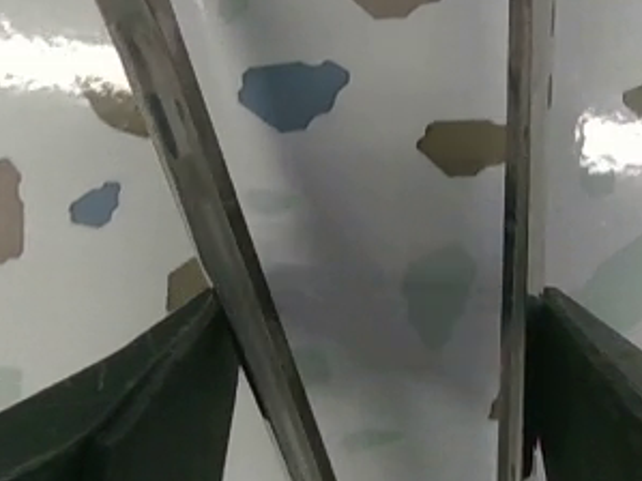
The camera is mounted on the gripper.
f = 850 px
sensor-to-point (185, 258) distance	0.16 m
sensor-to-point (391, 228) distance	0.15 m
sensor-to-point (512, 383) distance	0.16 m
sensor-to-point (237, 97) distance	0.15 m
sensor-to-point (181, 151) distance	0.15 m
